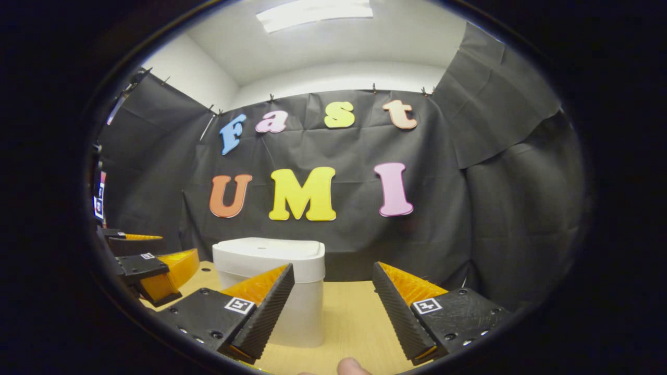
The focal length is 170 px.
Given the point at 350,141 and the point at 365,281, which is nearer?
the point at 365,281

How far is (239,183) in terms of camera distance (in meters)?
0.899

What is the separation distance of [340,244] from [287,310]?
58.1 centimetres

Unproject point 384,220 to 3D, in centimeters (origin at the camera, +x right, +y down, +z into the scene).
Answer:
(22.9, 14.7, 75.4)

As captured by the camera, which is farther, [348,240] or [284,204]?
[284,204]

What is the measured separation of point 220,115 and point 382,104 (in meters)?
1.409

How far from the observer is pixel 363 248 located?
2.421 ft

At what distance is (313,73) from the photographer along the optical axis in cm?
147.8

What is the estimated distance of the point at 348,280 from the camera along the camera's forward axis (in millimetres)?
715

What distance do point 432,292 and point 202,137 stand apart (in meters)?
1.657

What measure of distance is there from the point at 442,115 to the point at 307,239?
44.63 inches

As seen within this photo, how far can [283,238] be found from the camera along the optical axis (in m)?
0.803

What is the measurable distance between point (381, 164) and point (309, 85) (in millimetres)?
1400

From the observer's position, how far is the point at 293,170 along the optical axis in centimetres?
88.4

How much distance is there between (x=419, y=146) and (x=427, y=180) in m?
0.210

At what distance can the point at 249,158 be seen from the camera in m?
0.938

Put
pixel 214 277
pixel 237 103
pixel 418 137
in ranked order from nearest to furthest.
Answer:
pixel 214 277 < pixel 418 137 < pixel 237 103

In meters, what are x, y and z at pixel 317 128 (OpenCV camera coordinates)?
(-0.112, -0.452, 0.946)

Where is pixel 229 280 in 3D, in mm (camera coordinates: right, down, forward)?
(-171, 159, 190)

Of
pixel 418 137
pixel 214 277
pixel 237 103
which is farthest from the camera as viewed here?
pixel 237 103

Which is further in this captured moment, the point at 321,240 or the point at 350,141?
the point at 350,141

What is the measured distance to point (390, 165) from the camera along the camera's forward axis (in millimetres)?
807

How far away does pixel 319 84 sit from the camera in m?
1.407
